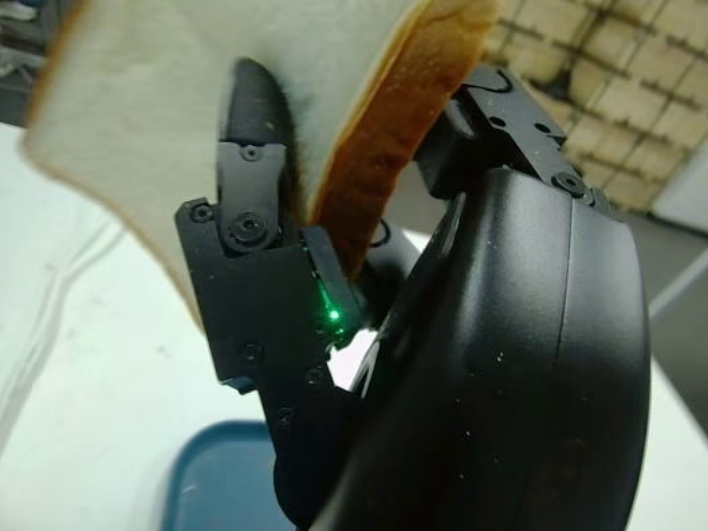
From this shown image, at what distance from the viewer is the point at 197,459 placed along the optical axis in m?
0.250

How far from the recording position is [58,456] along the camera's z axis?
23.1cm

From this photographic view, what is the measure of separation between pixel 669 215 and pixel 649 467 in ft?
11.427

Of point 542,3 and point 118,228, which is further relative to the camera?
point 542,3

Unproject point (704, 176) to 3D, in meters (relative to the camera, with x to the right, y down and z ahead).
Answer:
(2.526, -0.642, 2.815)

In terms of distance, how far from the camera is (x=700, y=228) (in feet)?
10.053

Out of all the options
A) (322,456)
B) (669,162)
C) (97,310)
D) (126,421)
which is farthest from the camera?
(669,162)

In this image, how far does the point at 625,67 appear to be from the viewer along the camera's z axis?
2416 mm

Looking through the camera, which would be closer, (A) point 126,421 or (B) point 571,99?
(A) point 126,421

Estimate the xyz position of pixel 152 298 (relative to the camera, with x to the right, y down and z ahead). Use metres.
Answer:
(-0.164, 0.027, 0.331)

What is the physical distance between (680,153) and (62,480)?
11.802 ft

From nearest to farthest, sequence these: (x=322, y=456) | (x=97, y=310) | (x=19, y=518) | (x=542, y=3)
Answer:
(x=322, y=456), (x=19, y=518), (x=97, y=310), (x=542, y=3)

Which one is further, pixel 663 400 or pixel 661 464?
pixel 663 400

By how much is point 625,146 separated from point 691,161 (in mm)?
544

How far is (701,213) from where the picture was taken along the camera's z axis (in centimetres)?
298.4

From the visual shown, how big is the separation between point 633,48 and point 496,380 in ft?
10.232

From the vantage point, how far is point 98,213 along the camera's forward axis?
381 mm

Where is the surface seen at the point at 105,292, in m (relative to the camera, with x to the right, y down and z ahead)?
(-0.197, 0.022, 0.322)

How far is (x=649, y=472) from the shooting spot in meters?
0.347

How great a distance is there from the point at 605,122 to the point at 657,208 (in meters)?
0.913

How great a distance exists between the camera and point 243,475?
0.252 meters

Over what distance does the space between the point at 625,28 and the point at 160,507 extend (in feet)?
10.182

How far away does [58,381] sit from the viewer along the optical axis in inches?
10.31
